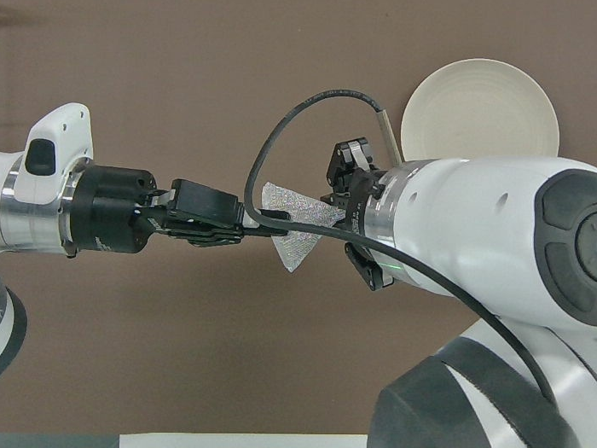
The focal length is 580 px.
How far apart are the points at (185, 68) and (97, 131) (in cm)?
15.5
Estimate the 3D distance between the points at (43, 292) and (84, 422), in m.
0.189
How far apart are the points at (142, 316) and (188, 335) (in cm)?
7.1
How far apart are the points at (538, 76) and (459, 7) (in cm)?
15.8
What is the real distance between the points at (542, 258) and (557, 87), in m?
0.657
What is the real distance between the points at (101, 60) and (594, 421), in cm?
82.4
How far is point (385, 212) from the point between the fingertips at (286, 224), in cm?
18.4
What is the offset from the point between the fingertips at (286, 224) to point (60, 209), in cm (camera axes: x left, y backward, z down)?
17.8, 5.0, -1.9
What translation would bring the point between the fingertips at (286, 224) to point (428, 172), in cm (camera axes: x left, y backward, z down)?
-11.5, 17.0, -5.6
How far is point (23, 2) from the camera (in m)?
0.883
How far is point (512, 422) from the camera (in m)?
0.280
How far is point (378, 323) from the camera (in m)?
0.830
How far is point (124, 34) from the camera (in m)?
0.876
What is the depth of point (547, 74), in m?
0.874
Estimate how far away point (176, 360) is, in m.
0.819
